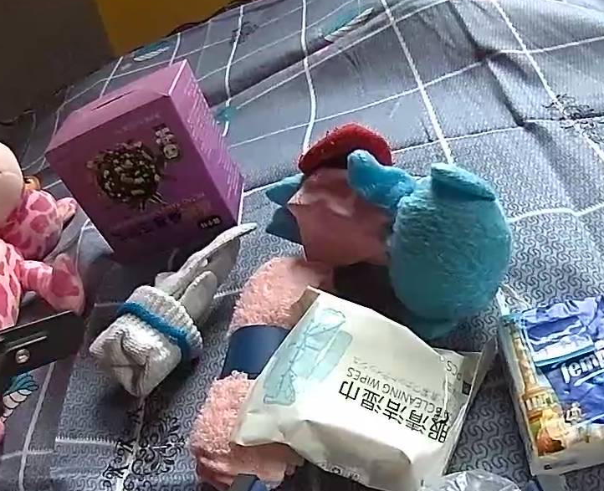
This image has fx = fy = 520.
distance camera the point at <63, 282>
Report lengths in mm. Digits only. 353
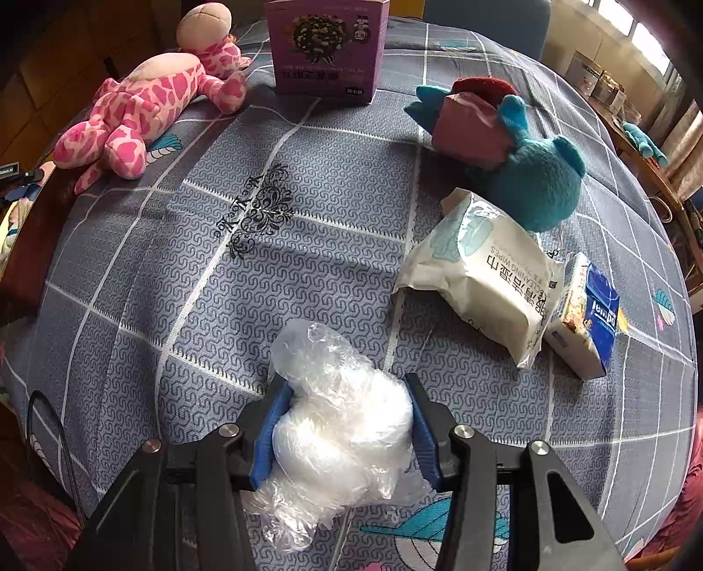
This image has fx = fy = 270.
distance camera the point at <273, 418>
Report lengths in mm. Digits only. 86
